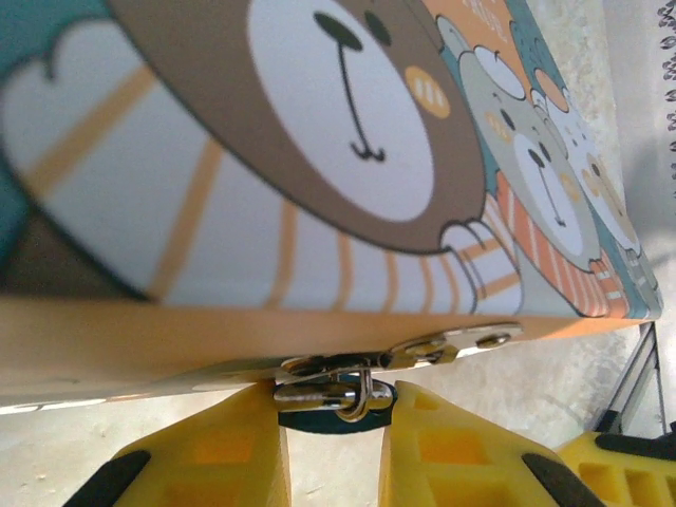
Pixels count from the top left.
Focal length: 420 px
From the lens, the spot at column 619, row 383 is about 45.5 cm away.
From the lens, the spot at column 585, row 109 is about 40.6 cm away.
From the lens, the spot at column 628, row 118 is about 51.9 cm away.
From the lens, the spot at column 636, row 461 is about 13.1 cm away.
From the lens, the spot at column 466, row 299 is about 5.2 cm away.
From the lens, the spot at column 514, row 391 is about 28.5 cm away.
